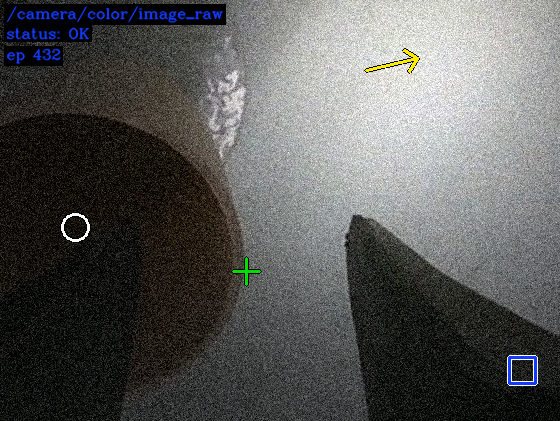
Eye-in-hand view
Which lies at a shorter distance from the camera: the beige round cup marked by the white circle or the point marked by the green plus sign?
the beige round cup marked by the white circle

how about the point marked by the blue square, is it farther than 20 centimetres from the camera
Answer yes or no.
no

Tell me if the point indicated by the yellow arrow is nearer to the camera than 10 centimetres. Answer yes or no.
no

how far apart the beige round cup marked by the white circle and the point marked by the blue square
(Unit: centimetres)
18.0 centimetres

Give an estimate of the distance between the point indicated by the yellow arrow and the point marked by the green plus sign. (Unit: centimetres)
11.1 centimetres

